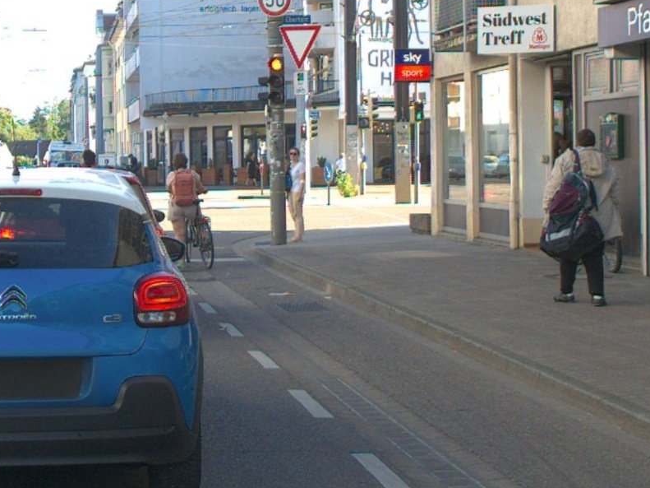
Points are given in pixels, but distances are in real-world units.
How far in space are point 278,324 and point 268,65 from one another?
62.1 m

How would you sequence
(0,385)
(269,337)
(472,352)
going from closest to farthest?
(0,385) < (472,352) < (269,337)

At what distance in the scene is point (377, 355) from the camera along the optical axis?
10767 millimetres

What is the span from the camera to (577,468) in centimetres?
700

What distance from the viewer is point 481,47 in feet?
59.5

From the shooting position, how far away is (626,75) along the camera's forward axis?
53.4 ft

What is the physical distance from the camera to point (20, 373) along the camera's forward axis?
17.7ft

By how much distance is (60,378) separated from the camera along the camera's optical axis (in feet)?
17.9

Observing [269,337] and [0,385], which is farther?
[269,337]

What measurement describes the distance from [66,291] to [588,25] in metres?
12.6

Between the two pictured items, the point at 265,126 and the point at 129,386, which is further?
the point at 265,126

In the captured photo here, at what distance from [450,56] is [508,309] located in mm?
10577

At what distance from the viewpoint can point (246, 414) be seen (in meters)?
8.43

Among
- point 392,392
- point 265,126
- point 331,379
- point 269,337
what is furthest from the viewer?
point 265,126

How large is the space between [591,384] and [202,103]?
60.6m

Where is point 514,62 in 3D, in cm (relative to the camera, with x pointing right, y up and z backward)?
(268, 248, -1933)

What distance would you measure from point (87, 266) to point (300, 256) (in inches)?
555

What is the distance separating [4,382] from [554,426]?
3687 mm

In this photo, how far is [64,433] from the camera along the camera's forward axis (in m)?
5.46

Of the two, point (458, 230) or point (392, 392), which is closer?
point (392, 392)

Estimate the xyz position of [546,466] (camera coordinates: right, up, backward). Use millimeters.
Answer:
(1111, -1067, -7013)

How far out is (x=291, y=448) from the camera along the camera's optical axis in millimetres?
7430

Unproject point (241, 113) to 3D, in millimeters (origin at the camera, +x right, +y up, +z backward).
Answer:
(-4438, 6611, -70314)
